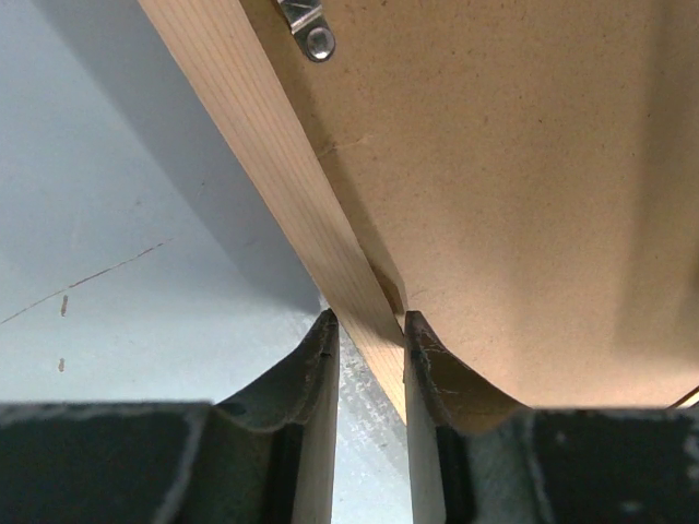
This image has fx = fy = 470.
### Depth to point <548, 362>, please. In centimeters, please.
approximately 21.4 centimeters

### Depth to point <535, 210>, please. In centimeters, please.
approximately 16.0 centimeters

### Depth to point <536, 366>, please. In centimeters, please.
approximately 21.1 centimeters

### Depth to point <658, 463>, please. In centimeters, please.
approximately 3.0 centimeters

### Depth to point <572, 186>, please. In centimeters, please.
approximately 16.1 centimeters

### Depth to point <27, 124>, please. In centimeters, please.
approximately 9.9 centimeters

